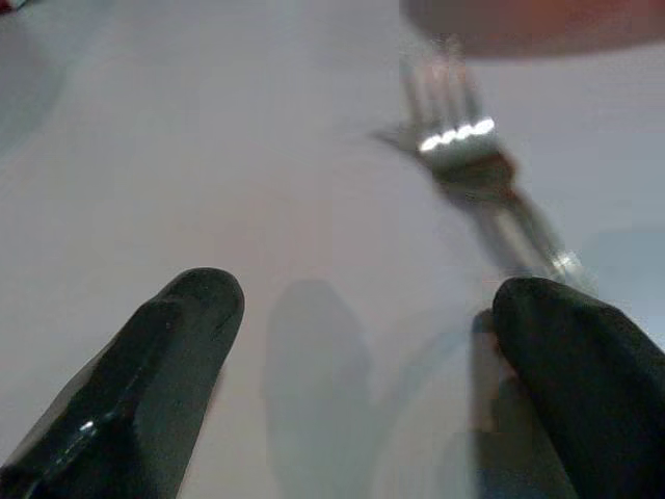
[request] So how far away from us is the spot at pixel (354, 139) in this picture? No need to be exact. Tell me briefly.
[reply] It's 18 cm away.
[request] So how far away from us is the spot at pixel (434, 314) in this picture? No need to be exact. Tell me briefly.
[reply] It's 12 cm away.
[request] So how far away from us is the spot at pixel (376, 232) in this picture? No need to be exact. Tell me briefly.
[reply] It's 14 cm away.
